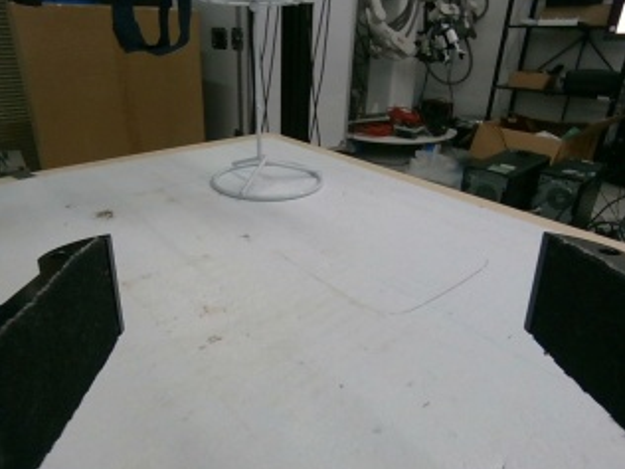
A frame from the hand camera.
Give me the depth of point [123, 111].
1.755 m
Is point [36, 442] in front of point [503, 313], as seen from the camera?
Yes
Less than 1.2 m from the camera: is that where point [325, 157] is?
Yes
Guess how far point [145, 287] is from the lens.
0.314 m
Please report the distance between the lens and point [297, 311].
0.297 m
